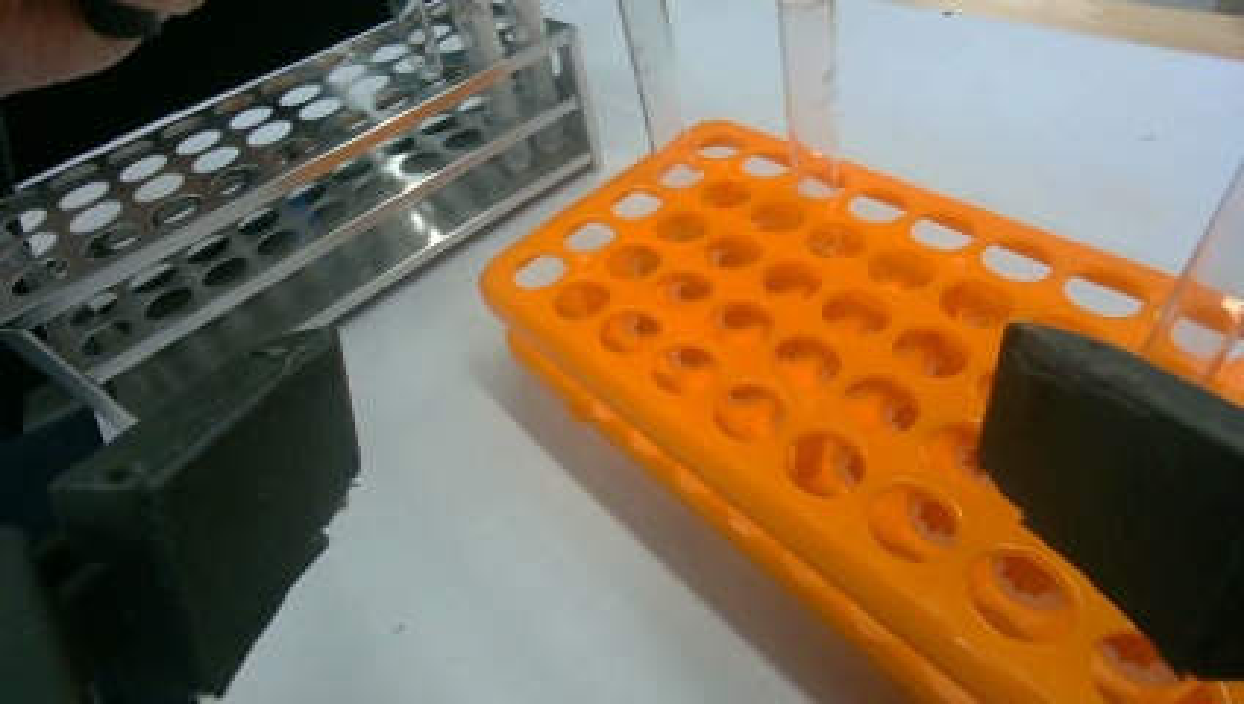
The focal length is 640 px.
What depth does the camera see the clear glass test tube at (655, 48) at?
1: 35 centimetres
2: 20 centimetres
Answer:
2
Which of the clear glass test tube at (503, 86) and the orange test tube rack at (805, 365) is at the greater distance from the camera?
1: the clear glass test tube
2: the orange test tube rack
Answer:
1
